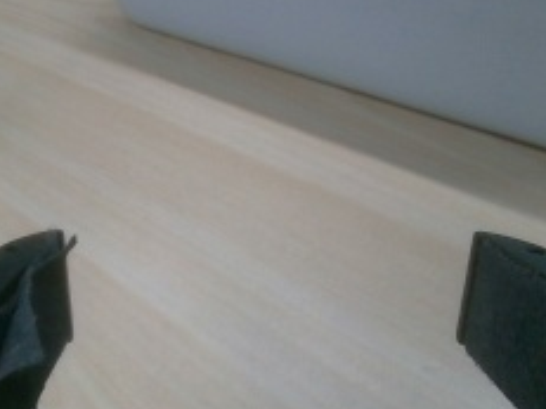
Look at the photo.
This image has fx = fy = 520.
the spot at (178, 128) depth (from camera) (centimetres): 25
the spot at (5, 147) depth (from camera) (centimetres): 26
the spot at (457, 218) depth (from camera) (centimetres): 20
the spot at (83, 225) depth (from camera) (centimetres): 22
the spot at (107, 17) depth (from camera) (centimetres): 33
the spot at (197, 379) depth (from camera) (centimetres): 17
